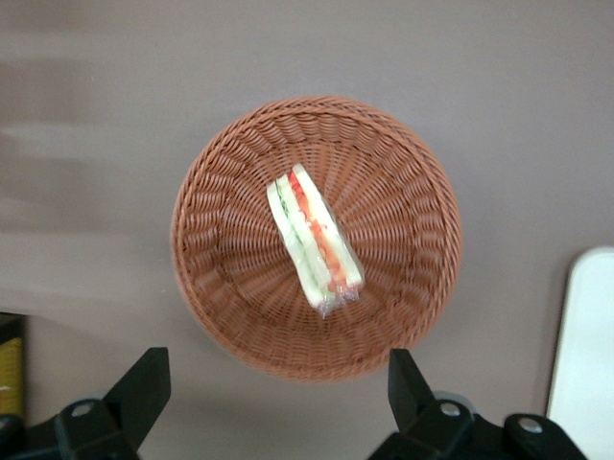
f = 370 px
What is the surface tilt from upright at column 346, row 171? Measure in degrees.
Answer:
87
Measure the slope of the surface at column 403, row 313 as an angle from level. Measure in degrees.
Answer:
57
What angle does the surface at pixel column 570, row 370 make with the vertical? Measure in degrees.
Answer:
90
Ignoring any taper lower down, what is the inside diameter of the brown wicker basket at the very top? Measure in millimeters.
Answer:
274
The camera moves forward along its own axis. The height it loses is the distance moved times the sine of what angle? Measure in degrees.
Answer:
82
